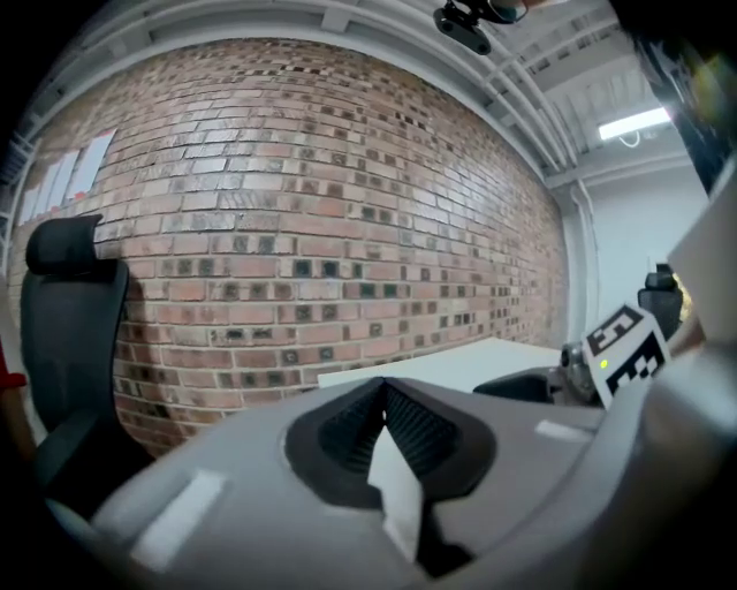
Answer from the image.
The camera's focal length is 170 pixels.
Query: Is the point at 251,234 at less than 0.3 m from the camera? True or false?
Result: False.
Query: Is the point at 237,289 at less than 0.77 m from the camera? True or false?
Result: True.
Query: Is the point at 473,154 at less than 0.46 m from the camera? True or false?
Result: False.
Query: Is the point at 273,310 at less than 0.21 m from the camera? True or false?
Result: False.
